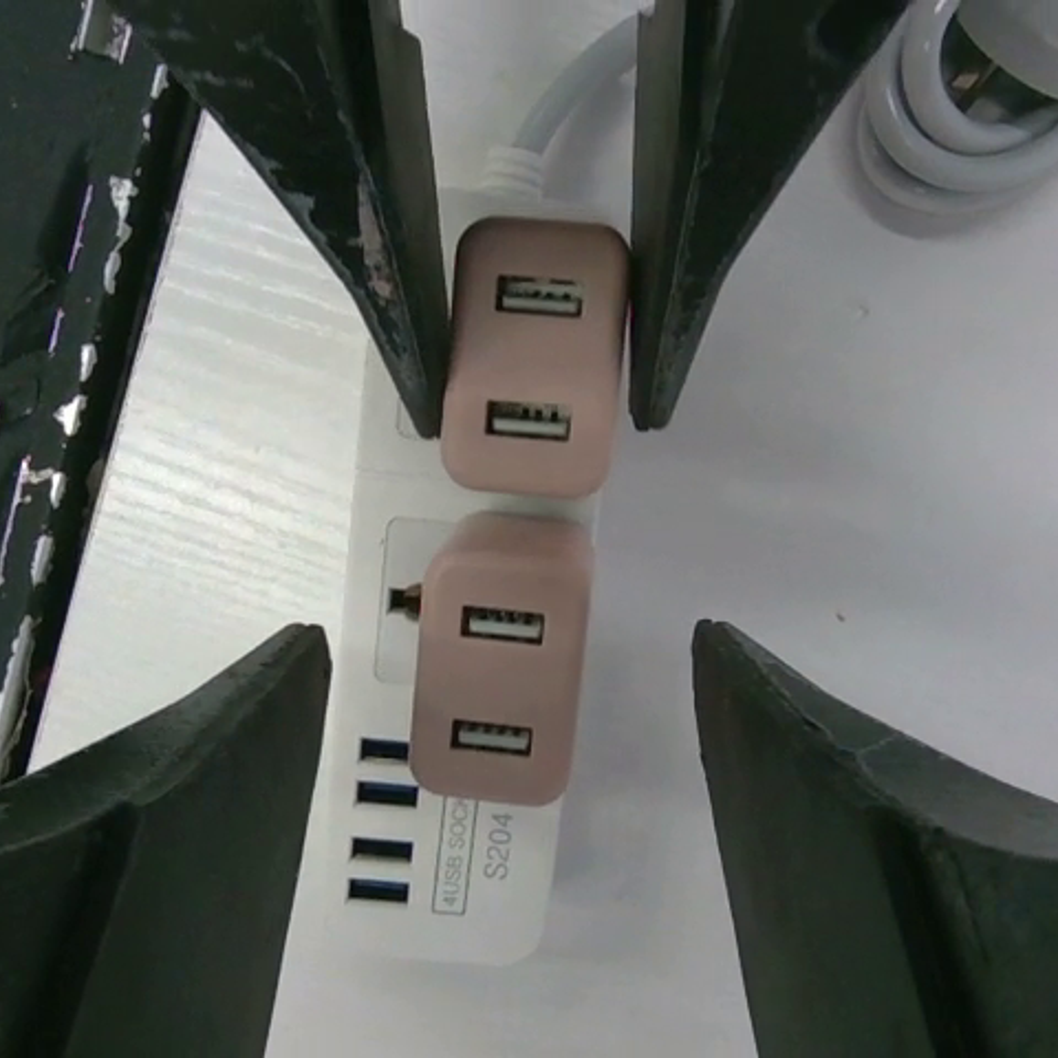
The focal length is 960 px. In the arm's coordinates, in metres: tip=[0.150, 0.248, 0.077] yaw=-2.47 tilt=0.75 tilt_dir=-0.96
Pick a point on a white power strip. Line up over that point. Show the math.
White power strip: pixel (426, 865)
Where the gripper would land: (505, 639)
Gap right in the picture ≈ -0.015 m
Gap up in the picture ≈ -0.059 m
Picture right, in the arm's axes = (cos(yaw), sin(yaw)) = (cos(-2.47), sin(-2.47)) = (-0.783, -0.622)
Picture up, in the arm's axes = (-sin(yaw), cos(yaw)) = (0.622, -0.783)
Move = gap right × picture right + gap up × picture up = -0.015 × (-0.783, -0.622) + (-0.059) × (0.622, -0.783) = (-0.025, 0.056) m
Goal = tip + move = (0.150, 0.248) + (-0.025, 0.056) = (0.125, 0.304) m
Length of the move = √((-0.025)² + 0.056²) = 0.061 m
Lined up before the move (within 0.02 m)? 0.061 ≥ 0.02, so no
